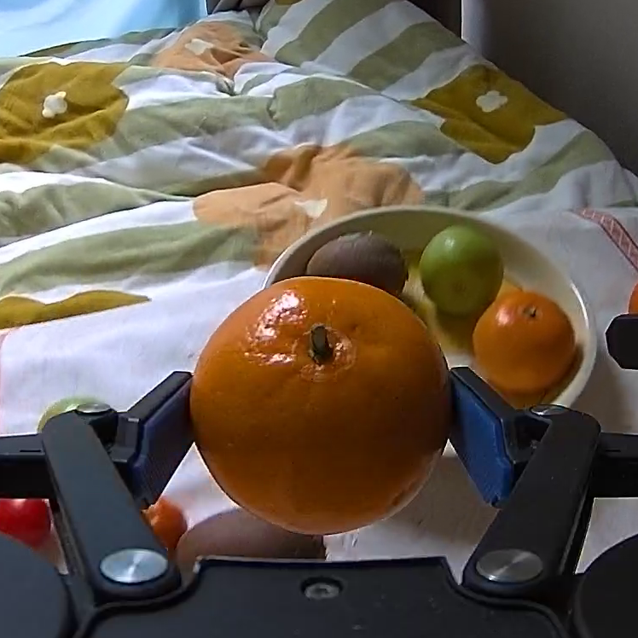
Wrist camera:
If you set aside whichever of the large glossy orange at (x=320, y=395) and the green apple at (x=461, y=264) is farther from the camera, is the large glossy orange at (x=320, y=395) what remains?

yes

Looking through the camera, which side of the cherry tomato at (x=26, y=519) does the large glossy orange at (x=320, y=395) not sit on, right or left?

left

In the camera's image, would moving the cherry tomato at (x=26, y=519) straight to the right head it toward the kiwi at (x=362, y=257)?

yes

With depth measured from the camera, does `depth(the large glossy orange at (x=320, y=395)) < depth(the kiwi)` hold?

yes

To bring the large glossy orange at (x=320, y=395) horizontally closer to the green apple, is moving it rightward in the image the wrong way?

no

